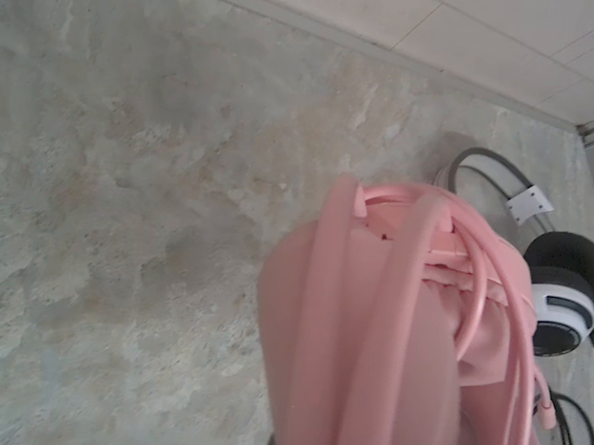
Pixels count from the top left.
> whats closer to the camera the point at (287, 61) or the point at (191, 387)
point at (191, 387)
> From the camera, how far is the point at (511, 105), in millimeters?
677
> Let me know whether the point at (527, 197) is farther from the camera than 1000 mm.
No.
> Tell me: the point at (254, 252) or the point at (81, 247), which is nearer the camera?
point at (81, 247)
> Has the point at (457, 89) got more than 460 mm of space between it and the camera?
Yes.
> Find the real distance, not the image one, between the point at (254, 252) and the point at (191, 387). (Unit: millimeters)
107
